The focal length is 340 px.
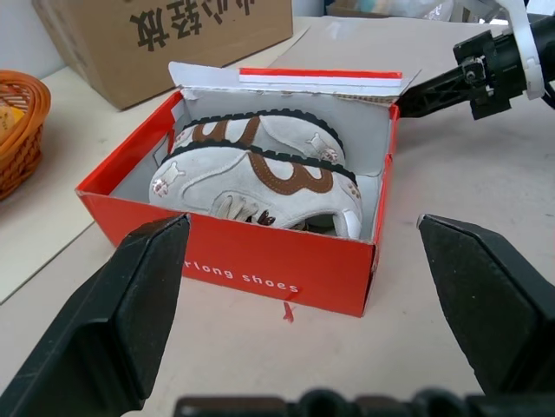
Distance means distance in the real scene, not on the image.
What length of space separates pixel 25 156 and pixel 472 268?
423mm

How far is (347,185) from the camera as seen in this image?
0.24 m

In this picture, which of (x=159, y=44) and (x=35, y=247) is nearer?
(x=35, y=247)

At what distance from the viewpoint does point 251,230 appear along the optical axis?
0.20m

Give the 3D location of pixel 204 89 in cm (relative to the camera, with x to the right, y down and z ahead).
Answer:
(-6.6, -10.9, 31.2)

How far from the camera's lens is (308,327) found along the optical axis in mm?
229

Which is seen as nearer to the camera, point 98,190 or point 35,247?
point 98,190

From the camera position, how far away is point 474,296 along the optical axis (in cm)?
7.7

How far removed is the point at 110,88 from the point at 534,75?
18.20 inches

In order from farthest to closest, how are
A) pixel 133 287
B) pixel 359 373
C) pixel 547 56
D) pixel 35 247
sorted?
pixel 35 247 > pixel 547 56 > pixel 359 373 > pixel 133 287

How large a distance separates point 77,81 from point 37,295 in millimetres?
420

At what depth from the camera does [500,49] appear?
0.26m

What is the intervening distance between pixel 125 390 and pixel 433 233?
8.5 centimetres

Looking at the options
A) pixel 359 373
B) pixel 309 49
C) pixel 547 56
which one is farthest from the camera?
pixel 309 49

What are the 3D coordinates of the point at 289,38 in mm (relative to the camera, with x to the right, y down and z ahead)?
(22, -303, 609)

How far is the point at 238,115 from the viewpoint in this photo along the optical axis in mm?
297

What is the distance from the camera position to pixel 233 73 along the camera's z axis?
308mm

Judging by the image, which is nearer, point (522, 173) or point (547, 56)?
point (547, 56)

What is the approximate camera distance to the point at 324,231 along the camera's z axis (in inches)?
9.88

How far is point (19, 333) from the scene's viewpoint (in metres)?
0.25

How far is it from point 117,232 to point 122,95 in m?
0.28

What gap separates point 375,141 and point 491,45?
0.366ft

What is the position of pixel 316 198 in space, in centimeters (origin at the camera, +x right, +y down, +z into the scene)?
(2.7, -0.7, 23.1)
